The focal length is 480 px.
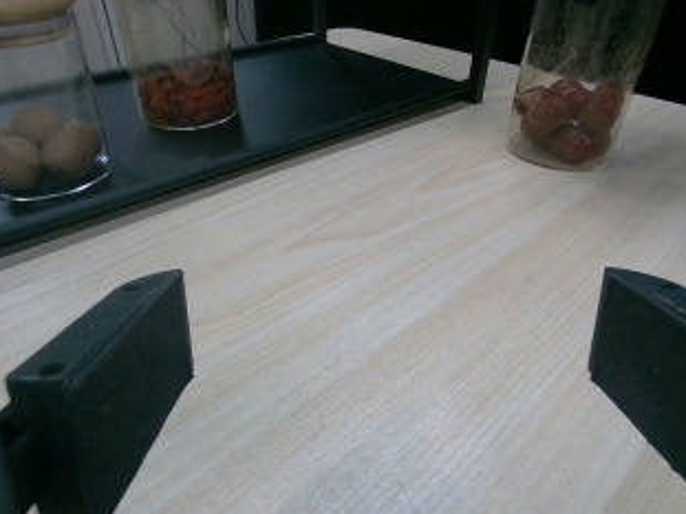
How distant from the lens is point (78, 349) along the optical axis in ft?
0.225

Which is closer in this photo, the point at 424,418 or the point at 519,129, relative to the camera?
the point at 424,418

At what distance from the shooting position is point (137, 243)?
0.221m

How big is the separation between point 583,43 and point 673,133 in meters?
0.146

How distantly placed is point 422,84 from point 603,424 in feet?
1.041

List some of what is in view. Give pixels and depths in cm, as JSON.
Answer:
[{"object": "date jar", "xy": [567, 100], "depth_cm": 26.2}]

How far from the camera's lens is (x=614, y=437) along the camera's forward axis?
0.142 meters

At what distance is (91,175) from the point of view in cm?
24.5

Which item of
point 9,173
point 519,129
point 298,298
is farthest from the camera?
point 519,129

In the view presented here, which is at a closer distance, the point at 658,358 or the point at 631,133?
the point at 658,358

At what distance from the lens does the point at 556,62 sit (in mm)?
258

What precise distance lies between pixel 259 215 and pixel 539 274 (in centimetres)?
13.5

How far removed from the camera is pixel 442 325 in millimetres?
180

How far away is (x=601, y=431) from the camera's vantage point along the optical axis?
0.144m

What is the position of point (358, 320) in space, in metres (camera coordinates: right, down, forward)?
(0.006, 0.024, 0.182)

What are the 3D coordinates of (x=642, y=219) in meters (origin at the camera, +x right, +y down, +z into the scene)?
(0.155, -0.019, 0.242)

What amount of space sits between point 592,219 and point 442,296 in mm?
106

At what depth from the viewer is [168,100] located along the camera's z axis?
29.5 centimetres
